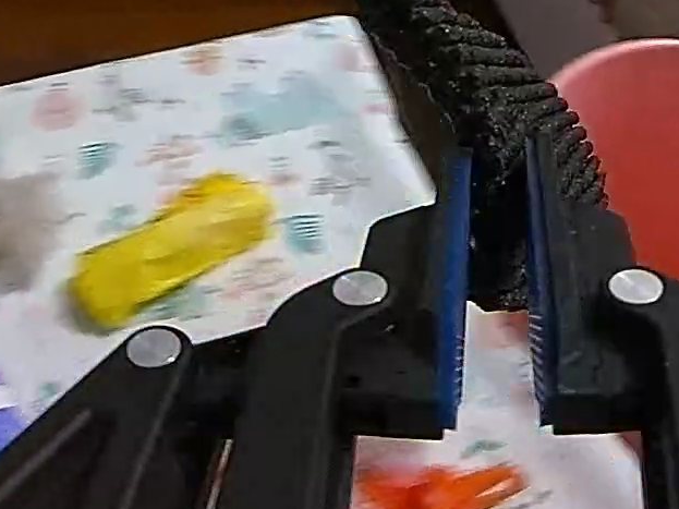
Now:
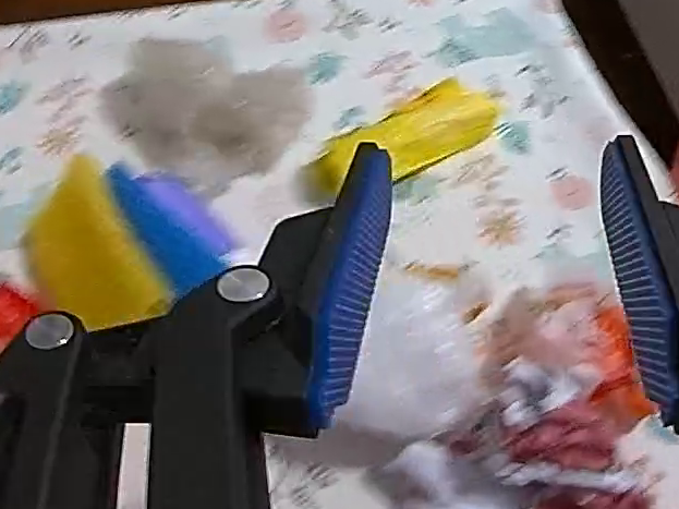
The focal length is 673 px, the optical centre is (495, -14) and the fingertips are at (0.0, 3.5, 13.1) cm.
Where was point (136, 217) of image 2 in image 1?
out of view
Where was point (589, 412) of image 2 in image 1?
out of view
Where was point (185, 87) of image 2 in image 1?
out of view
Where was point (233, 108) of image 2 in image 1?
out of view
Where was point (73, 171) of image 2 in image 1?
out of view
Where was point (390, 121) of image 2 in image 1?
[157, 224]
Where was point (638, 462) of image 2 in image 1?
out of view
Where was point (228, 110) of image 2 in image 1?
out of view
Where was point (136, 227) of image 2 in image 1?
out of view
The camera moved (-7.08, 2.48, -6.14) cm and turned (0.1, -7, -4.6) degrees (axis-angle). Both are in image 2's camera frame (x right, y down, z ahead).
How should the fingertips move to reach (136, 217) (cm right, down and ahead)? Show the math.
Match in image 1: out of view, so can't triangulate
Depth by eye ≈ 22.2 cm
Right of the camera ≈ -13.9 cm
Down from the camera ≈ 8.9 cm
From the fingertips = (right, down, depth) - fingertips = (-13.9, 8.9, 22.2) - (0.0, 3.5, 13.1) = (-13.9, 5.4, 9.1) cm
Would closing now pinch that exact spot? no
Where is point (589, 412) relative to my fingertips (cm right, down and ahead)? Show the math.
Match in image 1: out of view, so can't triangulate
Depth by eye ≈ 18.9 cm
Right of the camera ≈ 3.1 cm
Down from the camera ≈ 14.1 cm
From the fingertips = (right, down, depth) - fingertips = (3.1, 14.1, 18.9) - (0.0, 3.5, 13.1) = (3.1, 10.6, 5.8) cm
Would closing now pinch that exact spot? no
